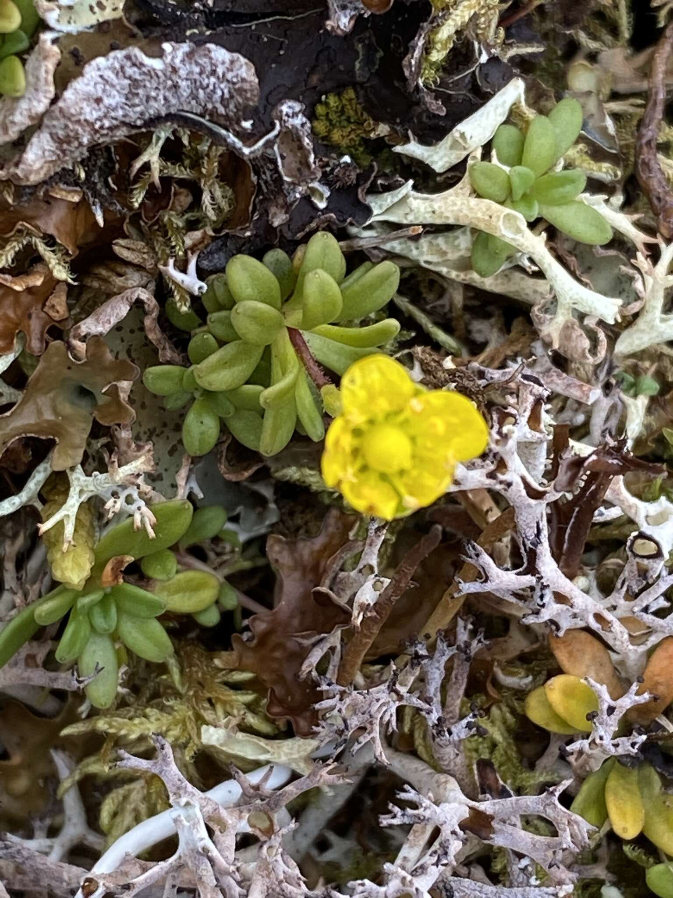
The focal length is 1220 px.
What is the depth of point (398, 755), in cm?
8.4
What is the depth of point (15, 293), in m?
0.075
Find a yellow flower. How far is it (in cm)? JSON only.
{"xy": [398, 439], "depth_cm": 6.3}
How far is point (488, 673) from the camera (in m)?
0.084
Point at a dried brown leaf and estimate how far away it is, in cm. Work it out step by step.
Pixel: (295, 621)
Edge pixels: (274, 716), (329, 511)
Apparent size = sqrt((329 - 274)^2 + (716 - 511)^2) = 212 px
Physical size: about 1.4 cm
Depth = focal length * physical size / apparent size = 1220 * 1.4 / 212 = 8.1 cm
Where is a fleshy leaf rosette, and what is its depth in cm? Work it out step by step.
Pixel: (270, 341)
Edge pixels: (182, 427), (392, 262)
Apparent size = sqrt((392 - 182)^2 + (427 - 262)^2) = 267 px
Physical size: about 1.7 cm
Depth = focal length * physical size / apparent size = 1220 * 1.7 / 267 = 7.8 cm
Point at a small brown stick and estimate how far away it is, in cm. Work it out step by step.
Pixel: (385, 607)
Edge pixels: (337, 681), (437, 525)
Apparent size = sqrt((437 - 337)^2 + (681 - 525)^2) = 185 px
Physical size: about 1.2 cm
Depth = focal length * physical size / apparent size = 1220 * 1.2 / 185 = 7.9 cm
